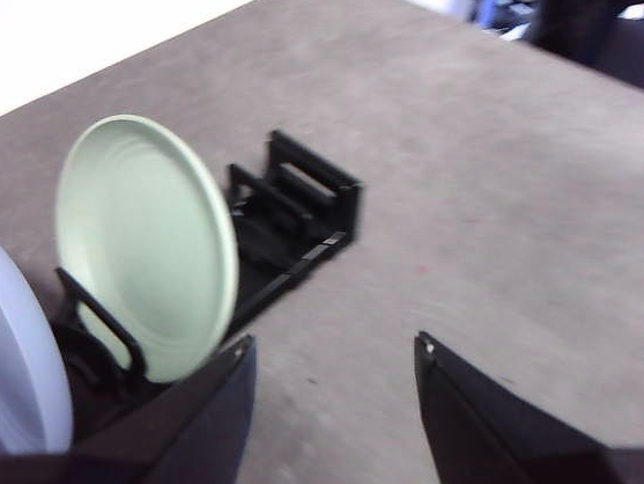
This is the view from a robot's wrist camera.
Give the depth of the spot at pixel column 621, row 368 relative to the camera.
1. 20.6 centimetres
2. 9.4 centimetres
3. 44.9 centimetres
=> 3
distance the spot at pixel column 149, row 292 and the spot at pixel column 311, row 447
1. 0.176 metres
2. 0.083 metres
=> 1
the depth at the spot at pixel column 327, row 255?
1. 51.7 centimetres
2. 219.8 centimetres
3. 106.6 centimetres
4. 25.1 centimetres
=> 1
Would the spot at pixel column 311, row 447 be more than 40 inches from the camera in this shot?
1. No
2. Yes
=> 1
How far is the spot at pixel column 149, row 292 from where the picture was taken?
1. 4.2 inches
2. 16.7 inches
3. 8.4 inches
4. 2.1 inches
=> 2
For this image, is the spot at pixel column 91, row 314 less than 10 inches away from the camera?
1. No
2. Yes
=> 1
